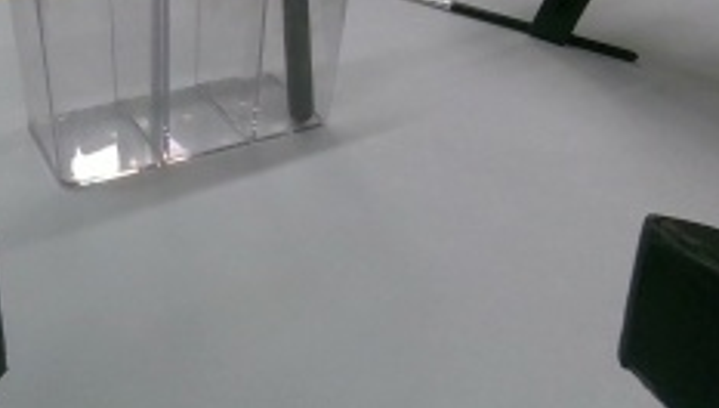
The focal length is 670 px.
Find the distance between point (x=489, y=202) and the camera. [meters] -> 0.289 meters.
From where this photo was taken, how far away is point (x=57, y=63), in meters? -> 0.216 meters.
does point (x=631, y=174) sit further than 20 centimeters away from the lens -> Yes.
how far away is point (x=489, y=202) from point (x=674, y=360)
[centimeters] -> 19.9 centimeters.
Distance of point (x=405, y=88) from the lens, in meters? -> 0.360 meters.
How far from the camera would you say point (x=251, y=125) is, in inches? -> 11.2 inches.
